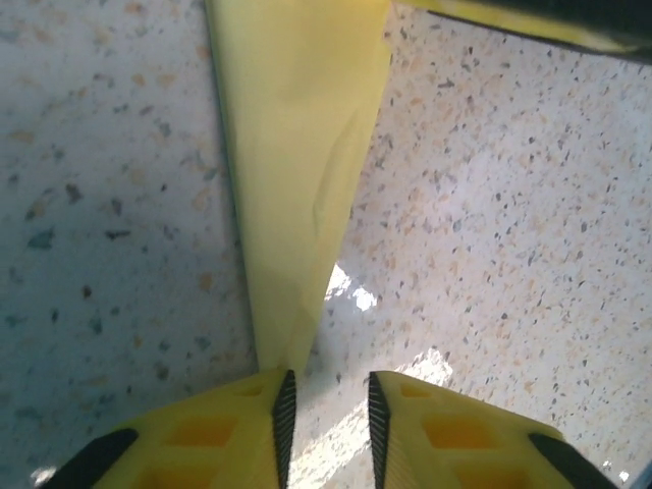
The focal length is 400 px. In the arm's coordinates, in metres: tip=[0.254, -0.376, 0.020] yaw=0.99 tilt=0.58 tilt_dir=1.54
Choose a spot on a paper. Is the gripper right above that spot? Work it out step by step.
Paper: at (302, 65)
Spot straight below the gripper: (314, 373)
Error right in the picture: about -0.003 m
Error up in the picture: about 0.072 m
Picture right, in the arm's axes = (cos(yaw), sin(yaw)) = (cos(0.99), sin(0.99)) = (0.549, 0.836)
Picture up, in the arm's axes = (-sin(yaw), cos(yaw)) = (-0.836, 0.549)
Move = error right * picture right + error up * picture up = -0.003 * (0.549, 0.836) + 0.072 * (-0.836, 0.549) = (-0.062, 0.037) m
Goal = tip + move = (0.254, -0.376) + (-0.062, 0.037) = (0.192, -0.339) m
Length of the move = sqrt((-0.062)^2 + 0.037^2) = 0.072 m
Lined up (within 0.02 m)? 0.072 >= 0.02, so no
